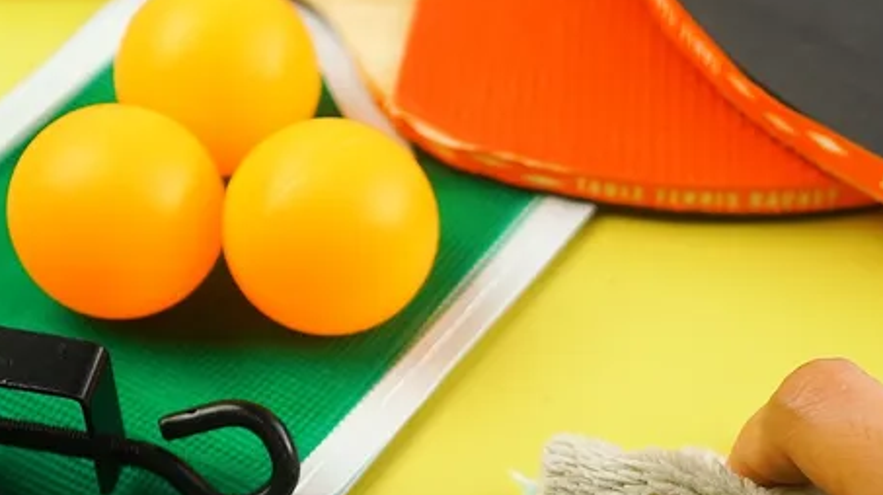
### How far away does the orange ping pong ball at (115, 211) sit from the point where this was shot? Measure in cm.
38.7

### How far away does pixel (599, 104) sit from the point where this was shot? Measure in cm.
45.2

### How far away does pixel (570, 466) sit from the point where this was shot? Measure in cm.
36.8

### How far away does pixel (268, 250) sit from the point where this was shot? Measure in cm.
39.3

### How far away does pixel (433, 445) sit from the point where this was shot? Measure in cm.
40.7

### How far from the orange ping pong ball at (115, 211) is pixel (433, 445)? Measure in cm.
7.2

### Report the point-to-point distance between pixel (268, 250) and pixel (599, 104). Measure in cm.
9.0

